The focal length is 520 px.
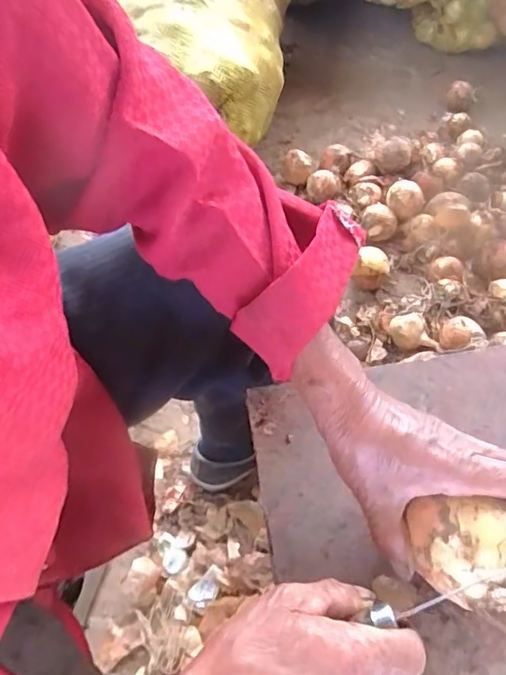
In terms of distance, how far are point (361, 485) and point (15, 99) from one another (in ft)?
0.86

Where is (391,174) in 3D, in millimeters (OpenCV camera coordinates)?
(256, -301, 922)

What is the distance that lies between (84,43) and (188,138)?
0.07 m

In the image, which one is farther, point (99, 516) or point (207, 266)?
point (99, 516)

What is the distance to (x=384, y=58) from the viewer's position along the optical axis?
1259mm

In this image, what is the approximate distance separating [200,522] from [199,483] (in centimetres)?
4.9

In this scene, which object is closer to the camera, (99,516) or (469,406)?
(99,516)

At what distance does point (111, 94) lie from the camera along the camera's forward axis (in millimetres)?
257

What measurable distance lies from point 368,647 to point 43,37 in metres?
0.30

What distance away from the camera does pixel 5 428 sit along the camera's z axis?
0.692ft

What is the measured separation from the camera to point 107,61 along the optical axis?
248mm

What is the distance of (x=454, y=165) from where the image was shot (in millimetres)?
929

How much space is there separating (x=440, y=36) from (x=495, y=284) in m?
0.76

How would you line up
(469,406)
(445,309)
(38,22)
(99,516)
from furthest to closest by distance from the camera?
(445,309) → (469,406) → (99,516) → (38,22)

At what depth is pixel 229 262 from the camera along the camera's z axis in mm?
313

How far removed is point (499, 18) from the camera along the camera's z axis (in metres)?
1.07

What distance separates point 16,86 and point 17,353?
0.11 meters

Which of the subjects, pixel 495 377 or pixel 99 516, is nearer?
pixel 99 516

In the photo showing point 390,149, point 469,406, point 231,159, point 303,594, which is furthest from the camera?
point 390,149

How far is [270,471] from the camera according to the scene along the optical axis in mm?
393

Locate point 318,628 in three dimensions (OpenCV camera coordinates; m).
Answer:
(0.031, 0.134, 0.256)

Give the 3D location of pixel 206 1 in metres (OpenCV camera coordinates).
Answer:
(-0.078, -0.574, 0.851)

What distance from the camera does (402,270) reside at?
87.7 cm
